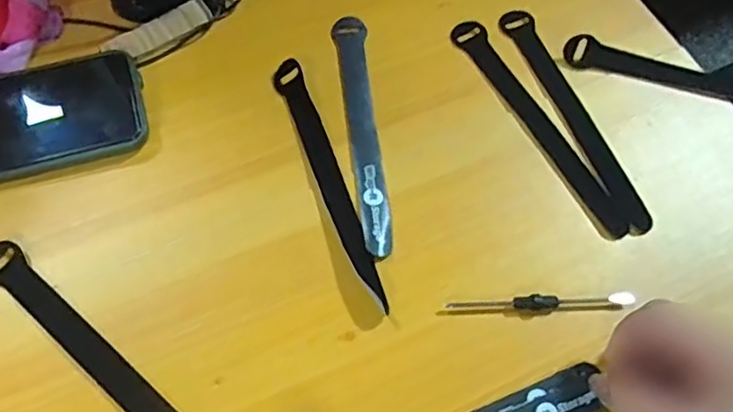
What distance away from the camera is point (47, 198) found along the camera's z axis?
40.0 centimetres

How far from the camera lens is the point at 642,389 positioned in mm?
337

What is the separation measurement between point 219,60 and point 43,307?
0.688 ft

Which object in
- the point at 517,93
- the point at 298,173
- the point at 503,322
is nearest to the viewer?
the point at 503,322

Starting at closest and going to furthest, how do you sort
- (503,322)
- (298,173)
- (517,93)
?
(503,322) < (298,173) < (517,93)

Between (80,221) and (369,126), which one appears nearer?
(80,221)

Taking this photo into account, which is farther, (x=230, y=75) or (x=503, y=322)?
(x=230, y=75)

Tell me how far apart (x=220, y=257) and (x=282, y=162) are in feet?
0.26

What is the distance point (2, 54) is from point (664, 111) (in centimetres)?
47.8

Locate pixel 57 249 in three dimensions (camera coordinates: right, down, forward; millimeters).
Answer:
(-195, 27, 386)

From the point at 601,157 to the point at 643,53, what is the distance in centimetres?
10.3

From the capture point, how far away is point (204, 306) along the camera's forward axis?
38.0cm

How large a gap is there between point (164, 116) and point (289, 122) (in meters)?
0.09

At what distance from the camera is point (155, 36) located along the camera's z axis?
0.46 m

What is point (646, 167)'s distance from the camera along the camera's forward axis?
0.44 meters

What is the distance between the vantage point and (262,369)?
0.37 metres

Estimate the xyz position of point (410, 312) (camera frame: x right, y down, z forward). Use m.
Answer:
(0.026, 0.065, 0.382)

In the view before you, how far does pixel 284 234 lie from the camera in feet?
1.32

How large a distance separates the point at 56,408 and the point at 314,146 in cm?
22.2

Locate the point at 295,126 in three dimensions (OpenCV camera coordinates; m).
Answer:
(-0.050, -0.056, 0.435)

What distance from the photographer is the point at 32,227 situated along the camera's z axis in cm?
39.0

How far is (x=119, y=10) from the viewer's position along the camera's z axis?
473mm

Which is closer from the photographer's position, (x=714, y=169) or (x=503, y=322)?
(x=503, y=322)
